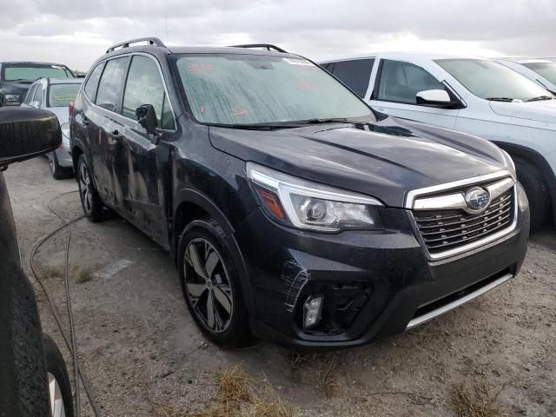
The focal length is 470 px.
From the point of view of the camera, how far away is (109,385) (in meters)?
2.44

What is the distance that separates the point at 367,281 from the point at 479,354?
1100 mm

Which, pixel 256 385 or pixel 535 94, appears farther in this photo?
pixel 535 94

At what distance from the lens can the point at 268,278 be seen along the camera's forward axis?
2146mm

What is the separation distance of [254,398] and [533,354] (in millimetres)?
1598

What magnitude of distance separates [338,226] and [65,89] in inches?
305

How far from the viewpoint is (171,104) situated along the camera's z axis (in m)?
2.96

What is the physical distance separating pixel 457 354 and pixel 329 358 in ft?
2.40

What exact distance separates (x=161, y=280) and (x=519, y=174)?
10.8 ft

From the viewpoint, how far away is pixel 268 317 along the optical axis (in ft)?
7.24

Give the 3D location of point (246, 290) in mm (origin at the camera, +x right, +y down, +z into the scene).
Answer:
(-152, 395, 2271)

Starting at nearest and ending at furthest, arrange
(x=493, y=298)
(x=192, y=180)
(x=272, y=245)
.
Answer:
1. (x=272, y=245)
2. (x=192, y=180)
3. (x=493, y=298)

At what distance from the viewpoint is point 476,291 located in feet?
8.16

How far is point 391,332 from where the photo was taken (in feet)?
7.07

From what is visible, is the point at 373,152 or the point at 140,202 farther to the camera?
the point at 140,202

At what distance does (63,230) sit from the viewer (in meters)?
4.79

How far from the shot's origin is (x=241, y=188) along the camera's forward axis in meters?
2.27

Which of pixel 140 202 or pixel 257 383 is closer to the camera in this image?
pixel 257 383

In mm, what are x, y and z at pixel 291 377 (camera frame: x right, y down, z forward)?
(71, 889, 2486)

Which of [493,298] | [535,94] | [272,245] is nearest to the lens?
[272,245]

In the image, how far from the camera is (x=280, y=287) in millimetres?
2111

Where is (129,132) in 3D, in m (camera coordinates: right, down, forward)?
(-1.09, -0.56, 3.47)

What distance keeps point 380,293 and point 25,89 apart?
45.7 ft
